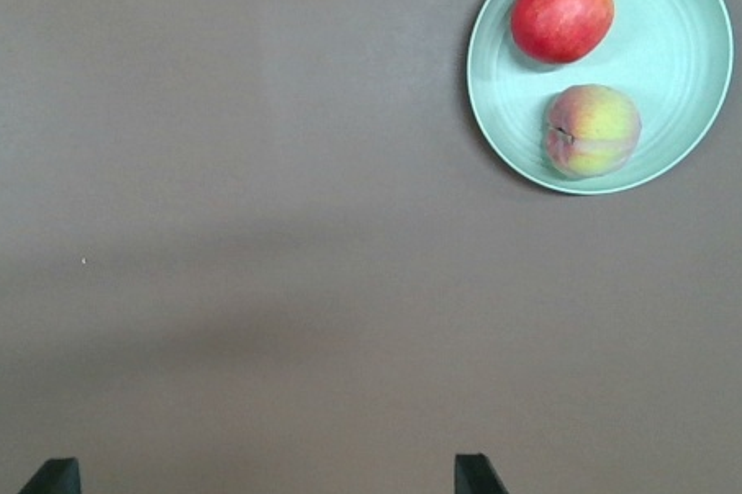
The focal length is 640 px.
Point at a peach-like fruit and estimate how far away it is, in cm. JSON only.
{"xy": [592, 120], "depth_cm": 51.6}
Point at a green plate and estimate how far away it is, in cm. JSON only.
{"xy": [664, 53], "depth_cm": 56.1}
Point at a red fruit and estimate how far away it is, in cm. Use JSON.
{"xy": [562, 13], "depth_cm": 50.1}
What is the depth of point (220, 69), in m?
0.596
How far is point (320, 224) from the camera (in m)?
0.614
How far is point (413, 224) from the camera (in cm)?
60.8
